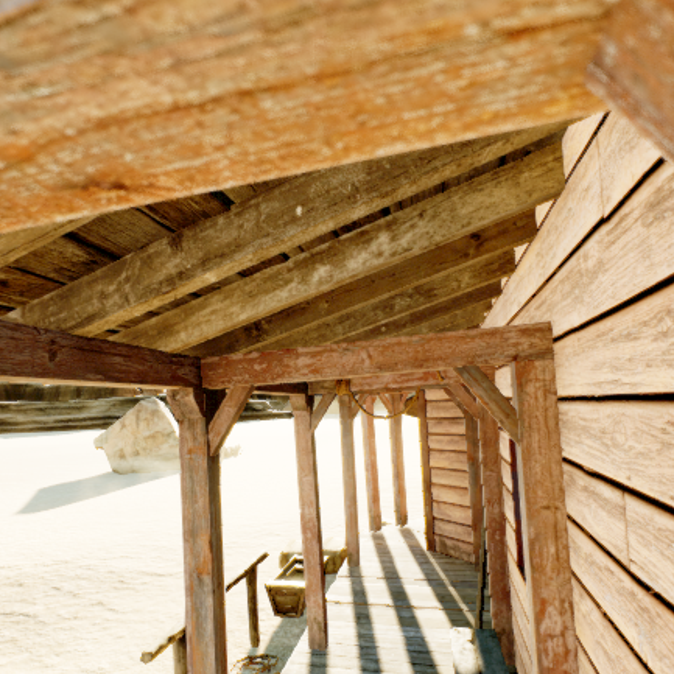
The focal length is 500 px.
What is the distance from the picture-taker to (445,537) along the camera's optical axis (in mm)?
7796

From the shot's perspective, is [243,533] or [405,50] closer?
[405,50]

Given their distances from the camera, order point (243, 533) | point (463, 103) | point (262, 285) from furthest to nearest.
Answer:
point (243, 533)
point (262, 285)
point (463, 103)

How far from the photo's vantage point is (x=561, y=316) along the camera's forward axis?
228 cm

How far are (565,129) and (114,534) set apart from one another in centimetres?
1264

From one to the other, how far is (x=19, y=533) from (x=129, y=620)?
7796 mm

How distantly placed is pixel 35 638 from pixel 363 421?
638cm

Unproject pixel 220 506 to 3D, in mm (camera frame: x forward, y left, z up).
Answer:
(2797, 699, -1009)

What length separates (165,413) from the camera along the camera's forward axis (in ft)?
85.7

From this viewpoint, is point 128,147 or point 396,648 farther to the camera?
point 396,648

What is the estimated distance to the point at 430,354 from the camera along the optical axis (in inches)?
100

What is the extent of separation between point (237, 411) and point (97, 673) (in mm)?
4621

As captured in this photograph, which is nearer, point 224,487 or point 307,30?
point 307,30

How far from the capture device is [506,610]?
4529 millimetres

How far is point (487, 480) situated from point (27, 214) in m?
4.86

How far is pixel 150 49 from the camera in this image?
221mm

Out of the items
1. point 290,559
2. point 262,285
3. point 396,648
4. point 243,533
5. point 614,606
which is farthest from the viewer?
point 243,533

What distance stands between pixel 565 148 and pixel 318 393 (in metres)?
3.44

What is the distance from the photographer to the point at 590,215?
1.83 m

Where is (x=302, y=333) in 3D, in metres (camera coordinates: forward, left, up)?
(3.58, 0.26, 0.01)

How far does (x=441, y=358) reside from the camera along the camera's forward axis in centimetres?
253

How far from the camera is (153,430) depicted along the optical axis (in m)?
25.2

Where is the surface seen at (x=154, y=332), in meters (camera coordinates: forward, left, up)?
(2.40, 0.91, 0.02)
